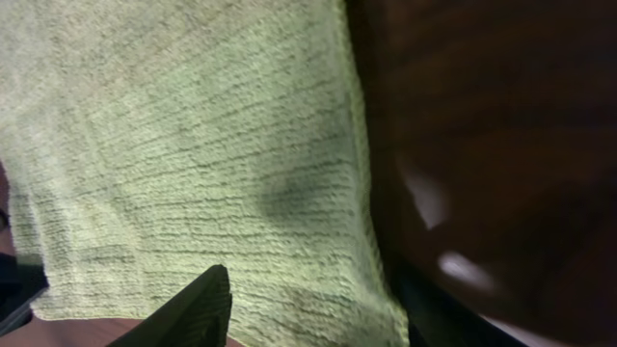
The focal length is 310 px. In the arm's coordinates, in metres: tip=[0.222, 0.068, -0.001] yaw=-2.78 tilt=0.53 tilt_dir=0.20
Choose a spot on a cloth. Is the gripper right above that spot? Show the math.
Cloth: at (185, 157)
Where the gripper would land: (320, 268)
Error right in the picture ≈ -0.062 m
Error up in the picture ≈ 0.029 m
Picture right, in the arm's axes = (cos(yaw), sin(yaw)) = (cos(-2.78), sin(-2.78)) = (-0.935, -0.354)
Picture up, in the arm's axes = (-sin(yaw), cos(yaw)) = (0.354, -0.935)
Move = error right × picture right + error up × picture up = -0.062 × (-0.935, -0.354) + 0.029 × (0.354, -0.935) = (0.068, -0.005) m
Goal = tip + move = (0.222, 0.068) + (0.068, -0.005) = (0.290, 0.063) m
Distance to move = √(0.068² + (-0.005)²) = 0.068 m
Lined up (within 0.02 m)? 0.068 ≥ 0.02, so no
